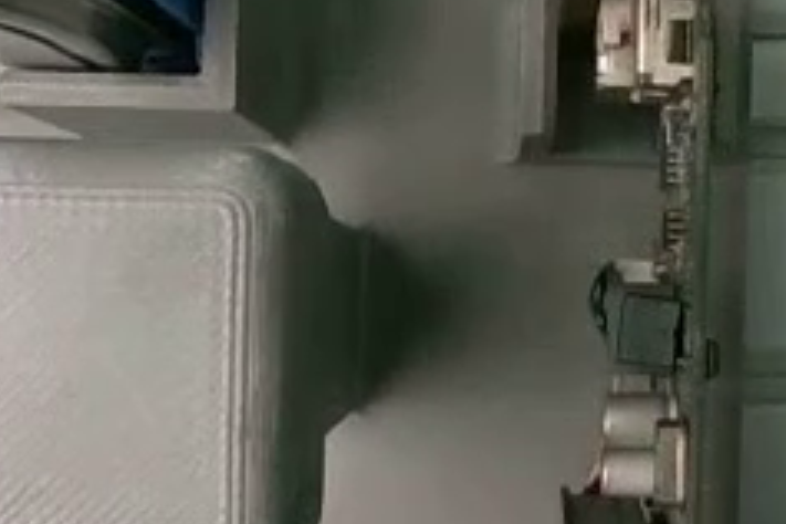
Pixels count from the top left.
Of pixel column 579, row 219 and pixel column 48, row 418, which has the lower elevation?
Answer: pixel column 579, row 219
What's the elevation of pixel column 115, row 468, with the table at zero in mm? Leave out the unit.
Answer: 142
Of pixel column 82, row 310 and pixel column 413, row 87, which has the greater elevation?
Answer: pixel column 82, row 310
